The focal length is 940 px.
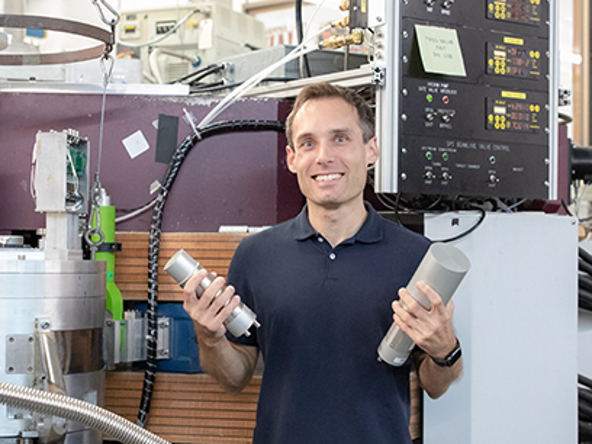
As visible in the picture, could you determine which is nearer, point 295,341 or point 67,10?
point 295,341

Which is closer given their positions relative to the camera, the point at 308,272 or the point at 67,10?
the point at 308,272

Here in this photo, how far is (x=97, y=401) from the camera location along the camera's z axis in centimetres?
203

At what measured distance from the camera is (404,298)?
1.51 meters

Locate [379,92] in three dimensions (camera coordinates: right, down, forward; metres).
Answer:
(0.18, -0.29, 2.11)

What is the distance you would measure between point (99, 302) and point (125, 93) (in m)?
0.64

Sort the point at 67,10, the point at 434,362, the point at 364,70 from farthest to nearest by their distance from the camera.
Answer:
the point at 67,10 > the point at 364,70 > the point at 434,362

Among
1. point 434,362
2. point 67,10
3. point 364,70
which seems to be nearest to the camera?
point 434,362

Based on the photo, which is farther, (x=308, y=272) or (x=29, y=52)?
(x=29, y=52)

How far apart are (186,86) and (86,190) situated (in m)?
0.51

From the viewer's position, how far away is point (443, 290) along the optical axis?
4.97ft

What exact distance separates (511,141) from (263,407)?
949mm

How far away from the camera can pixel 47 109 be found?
2393 mm

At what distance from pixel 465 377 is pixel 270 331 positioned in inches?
25.5

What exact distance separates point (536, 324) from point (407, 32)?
2.52 feet

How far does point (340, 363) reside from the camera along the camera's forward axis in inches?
66.3

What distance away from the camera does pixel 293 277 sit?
1.74 meters

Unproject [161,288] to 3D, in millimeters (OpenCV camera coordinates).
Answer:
(-324, 159, 2238)

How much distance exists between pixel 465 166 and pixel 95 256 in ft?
2.90

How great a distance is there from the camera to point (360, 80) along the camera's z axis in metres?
2.12

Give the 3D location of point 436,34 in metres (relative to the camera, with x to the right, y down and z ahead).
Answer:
(0.32, -0.43, 2.15)

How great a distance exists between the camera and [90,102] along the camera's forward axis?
2397mm

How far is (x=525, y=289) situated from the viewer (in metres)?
2.29
